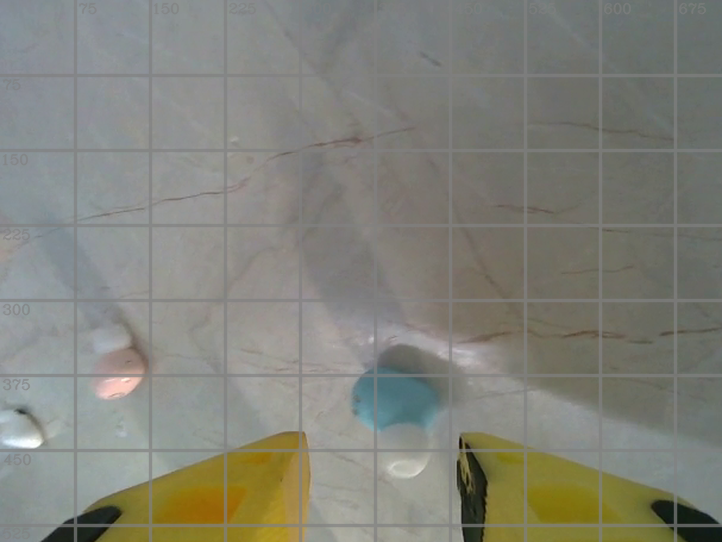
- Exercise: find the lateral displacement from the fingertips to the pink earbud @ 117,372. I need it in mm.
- left: 90 millimeters
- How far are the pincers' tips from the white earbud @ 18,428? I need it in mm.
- 211 millimeters
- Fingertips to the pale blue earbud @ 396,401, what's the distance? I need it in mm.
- 24 millimeters
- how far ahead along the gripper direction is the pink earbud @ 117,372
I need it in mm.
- 60 millimeters
